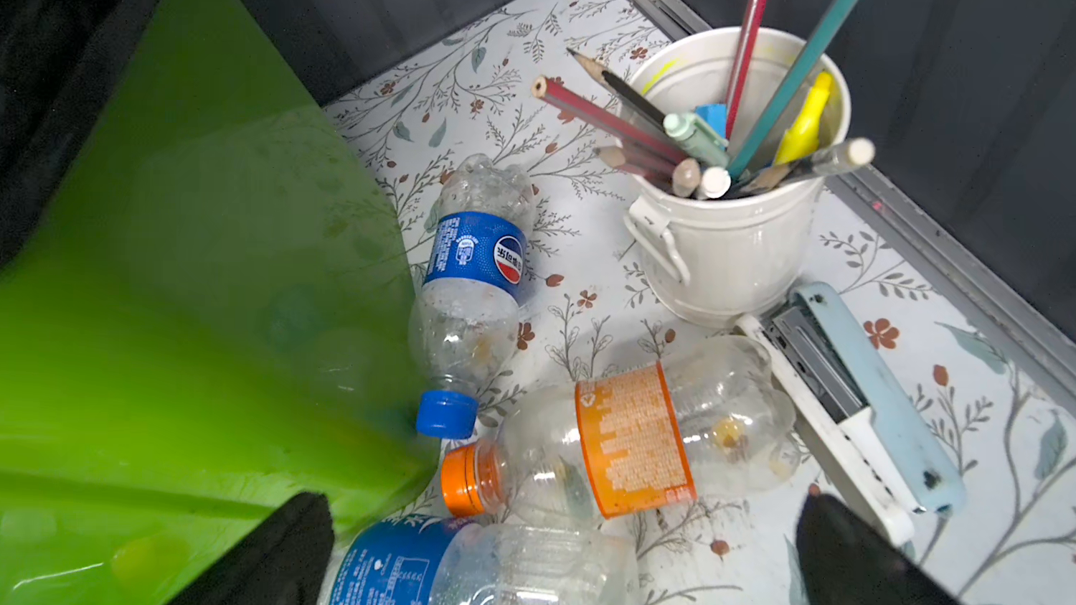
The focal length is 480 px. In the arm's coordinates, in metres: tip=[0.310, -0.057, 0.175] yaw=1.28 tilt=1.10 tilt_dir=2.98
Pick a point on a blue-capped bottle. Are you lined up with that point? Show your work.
Blue-capped bottle: at (463, 324)
Where the gripper would land if lowered vertically: (641, 565)
Error right in the image: about -0.084 m
Error up in the image: about 0.104 m
Image right, in the arm's axes = (cos(yaw), sin(yaw)) = (cos(1.28), sin(1.28)) = (0.287, 0.958)
Image up, in the arm's axes = (-sin(yaw), cos(yaw)) = (-0.958, 0.287)
Move = error right * image right + error up * image up = -0.084 * (0.287, 0.958) + 0.104 * (-0.958, 0.287) = (-0.124, -0.051) m
New position = tip + move = (0.310, -0.057) + (-0.124, -0.051) = (0.186, -0.108) m
Distance to move = sqrt((-0.124)^2 + (-0.051)^2) = 0.134 m
Lined up (within 0.02 m)? 0.134 >= 0.02, so no
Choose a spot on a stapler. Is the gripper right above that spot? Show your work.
Stapler: at (884, 459)
Where the gripper would land if lowered vertically: (641, 565)
Error right in the image: about 0.104 m
Error up in the image: about 0.032 m
Image right, in the arm's axes = (cos(yaw), sin(yaw)) = (cos(1.28), sin(1.28)) = (0.287, 0.958)
Image up, in the arm's axes = (-sin(yaw), cos(yaw)) = (-0.958, 0.287)
Move = error right * image right + error up * image up = 0.104 * (0.287, 0.958) + 0.032 * (-0.958, 0.287) = (-0.001, 0.109) m
New position = tip + move = (0.310, -0.057) + (-0.001, 0.109) = (0.309, 0.052) m
Distance to move = sqrt((-0.001)^2 + 0.109^2) = 0.109 m
Lined up (within 0.02 m)? 0.109 >= 0.02, so no
